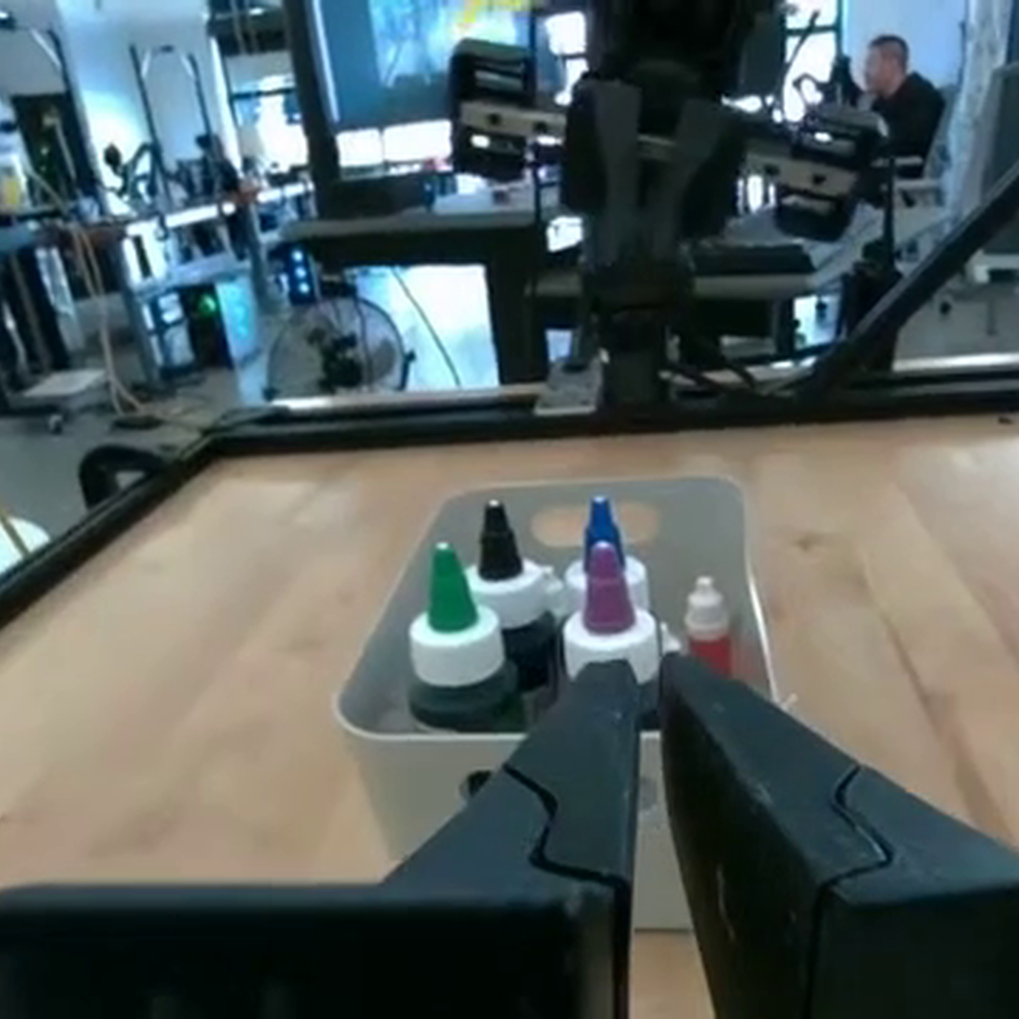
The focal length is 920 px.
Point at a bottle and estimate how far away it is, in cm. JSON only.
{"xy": [465, 692], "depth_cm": 27.3}
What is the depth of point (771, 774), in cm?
7.4
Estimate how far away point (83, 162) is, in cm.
428.0
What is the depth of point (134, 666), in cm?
48.2
